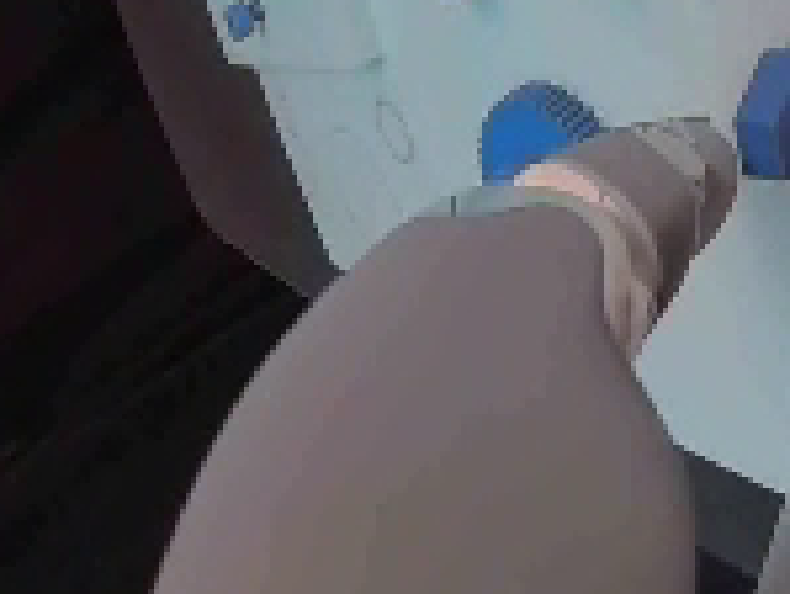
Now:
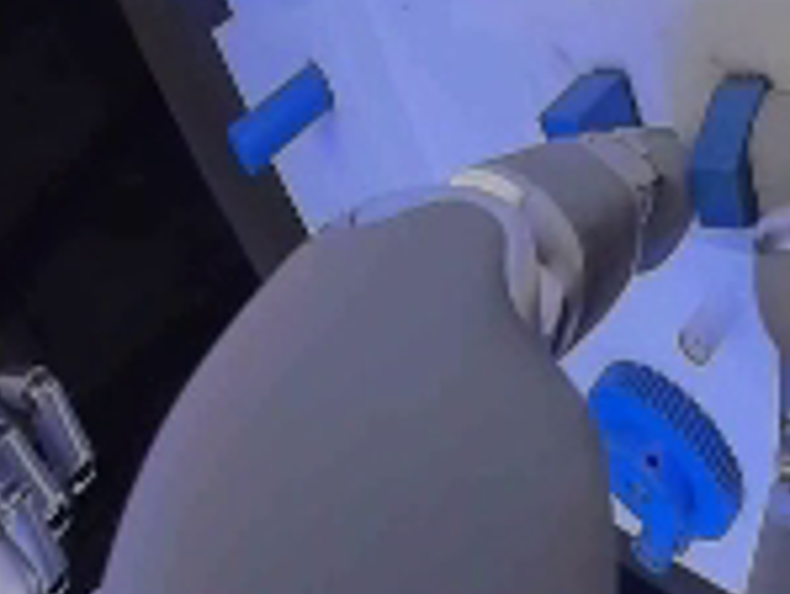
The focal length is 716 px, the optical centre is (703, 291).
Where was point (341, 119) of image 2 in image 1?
out of view
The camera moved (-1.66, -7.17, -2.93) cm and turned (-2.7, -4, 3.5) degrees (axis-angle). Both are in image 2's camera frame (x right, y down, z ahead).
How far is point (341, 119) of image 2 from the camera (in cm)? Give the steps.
Same point in image 1: out of view, so can't triangulate
Estimated depth ~ 24.0 cm
